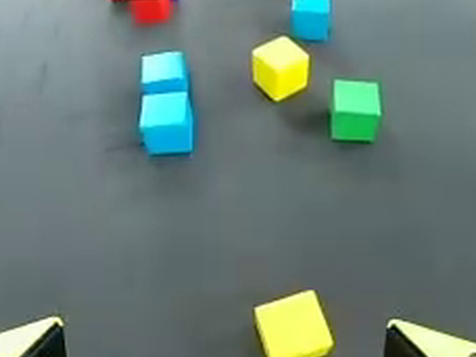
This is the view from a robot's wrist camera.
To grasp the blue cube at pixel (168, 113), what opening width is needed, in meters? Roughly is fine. About 0.03 m.
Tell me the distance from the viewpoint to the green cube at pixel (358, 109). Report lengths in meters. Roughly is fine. About 0.27 m.
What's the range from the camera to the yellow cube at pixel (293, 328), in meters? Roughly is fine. About 0.20 m.
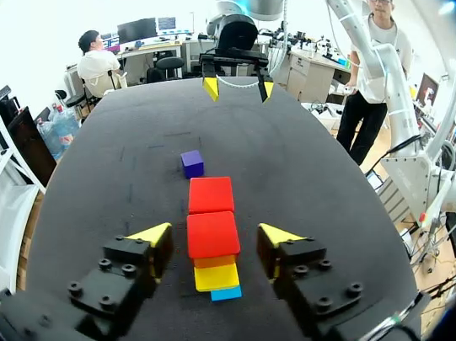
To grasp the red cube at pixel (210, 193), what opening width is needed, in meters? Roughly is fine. About 0.03 m.
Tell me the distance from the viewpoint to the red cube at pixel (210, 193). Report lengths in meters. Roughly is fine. About 0.12 m.
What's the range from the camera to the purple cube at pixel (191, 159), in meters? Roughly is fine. About 0.27 m.
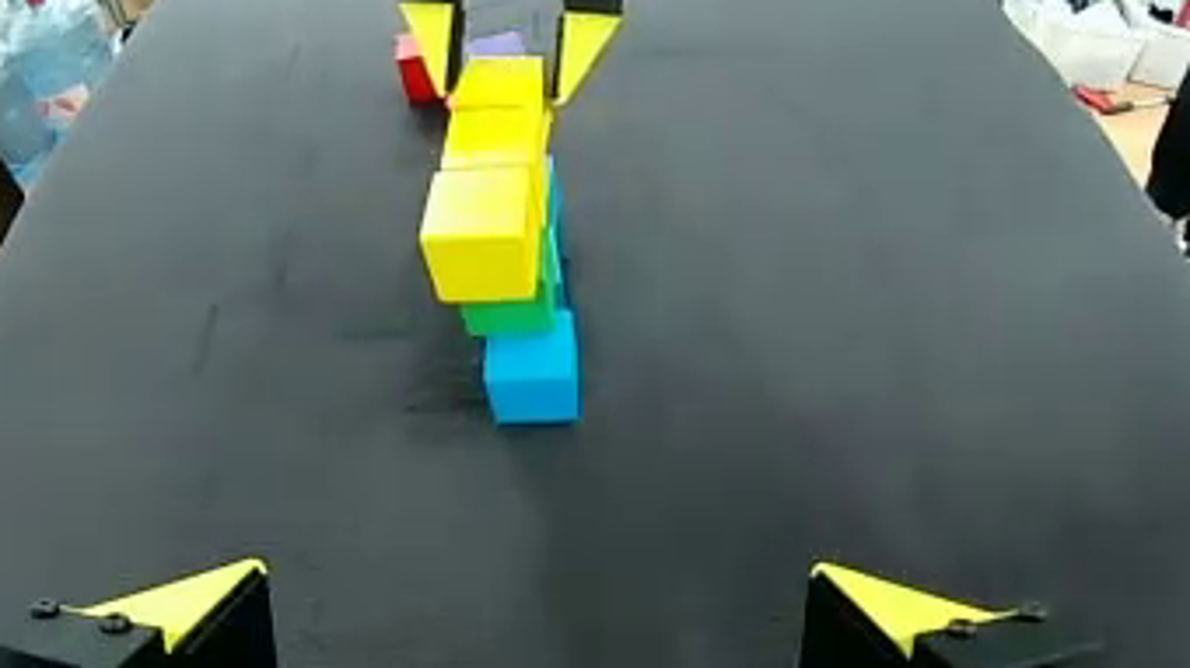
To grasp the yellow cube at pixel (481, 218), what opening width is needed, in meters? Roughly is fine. About 0.03 m.
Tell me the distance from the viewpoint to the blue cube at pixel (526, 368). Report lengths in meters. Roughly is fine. About 0.25 m.
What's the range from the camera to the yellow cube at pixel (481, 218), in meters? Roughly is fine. About 0.21 m.
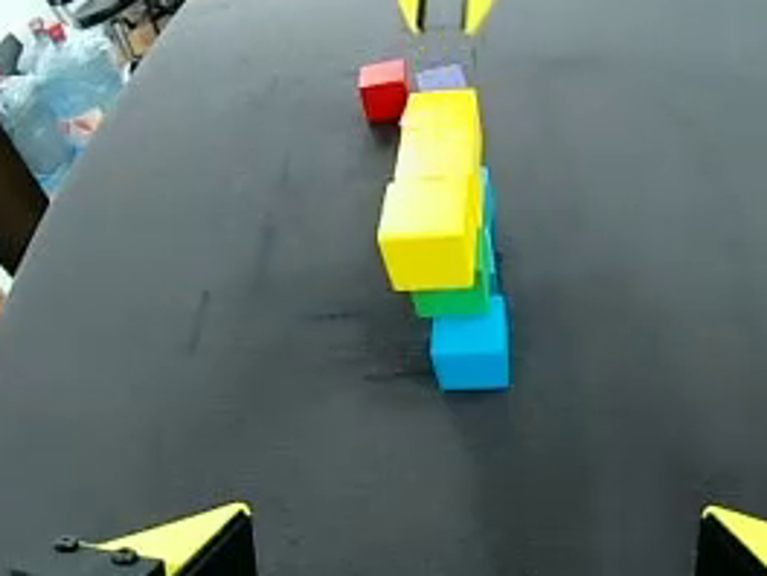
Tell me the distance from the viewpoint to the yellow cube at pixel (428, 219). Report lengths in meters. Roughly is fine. About 0.21 m.
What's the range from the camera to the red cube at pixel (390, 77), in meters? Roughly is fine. About 0.38 m.
